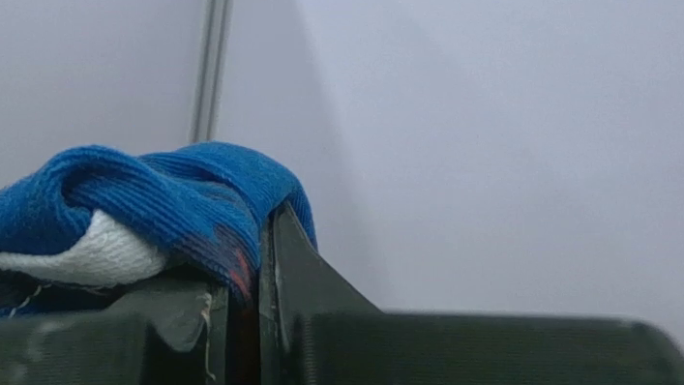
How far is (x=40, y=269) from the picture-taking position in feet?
0.30

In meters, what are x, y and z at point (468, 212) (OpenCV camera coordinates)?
(0.164, 0.024, 0.864)

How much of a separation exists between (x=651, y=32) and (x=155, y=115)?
2.173 ft

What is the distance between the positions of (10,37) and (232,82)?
38.5 centimetres

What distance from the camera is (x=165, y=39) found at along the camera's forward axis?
903 millimetres

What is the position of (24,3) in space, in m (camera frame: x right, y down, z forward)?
(-0.383, -0.227, 0.691)

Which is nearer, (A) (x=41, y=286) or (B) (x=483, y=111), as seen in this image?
(A) (x=41, y=286)

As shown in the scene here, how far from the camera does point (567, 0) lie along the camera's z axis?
0.75 meters

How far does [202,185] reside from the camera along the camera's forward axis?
0.11 meters

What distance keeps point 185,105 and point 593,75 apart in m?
0.59

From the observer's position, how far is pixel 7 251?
3.75 inches

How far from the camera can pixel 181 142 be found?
1004mm

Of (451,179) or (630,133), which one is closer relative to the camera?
(630,133)

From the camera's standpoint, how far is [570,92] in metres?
0.77

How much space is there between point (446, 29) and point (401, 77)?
88 mm

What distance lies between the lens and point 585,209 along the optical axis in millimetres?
794

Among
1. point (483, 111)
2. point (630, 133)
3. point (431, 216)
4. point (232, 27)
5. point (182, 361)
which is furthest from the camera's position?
point (232, 27)

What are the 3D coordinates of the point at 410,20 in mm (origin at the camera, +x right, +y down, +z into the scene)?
(91, -231, 841)

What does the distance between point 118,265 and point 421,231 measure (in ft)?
2.70

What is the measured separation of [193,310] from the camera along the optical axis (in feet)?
0.26

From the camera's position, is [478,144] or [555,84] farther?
[478,144]

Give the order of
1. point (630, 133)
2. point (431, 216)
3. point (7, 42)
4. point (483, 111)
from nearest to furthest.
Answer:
point (7, 42)
point (630, 133)
point (483, 111)
point (431, 216)

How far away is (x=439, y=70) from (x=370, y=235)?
26.3 centimetres
